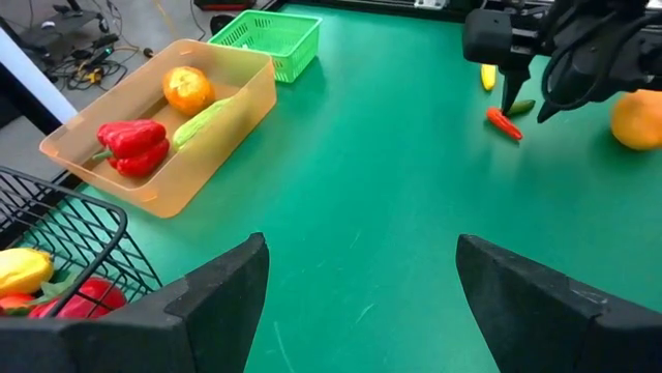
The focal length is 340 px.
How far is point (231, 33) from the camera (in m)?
0.549
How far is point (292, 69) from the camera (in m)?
0.499
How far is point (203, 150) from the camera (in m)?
0.386
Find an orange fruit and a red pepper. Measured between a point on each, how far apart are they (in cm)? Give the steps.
Orange fruit: pixel (187, 84), depth ≈ 45.4 cm
Red pepper: pixel (134, 140), depth ≈ 39.6 cm
Offset across the image ≈ 9.3 cm
Depth offset = 45.4 − 39.6 = 5.8 cm
Straight-line distance = √(offset across the image² + depth offset²) = √(9.3² + 5.8²) = 11.0 cm
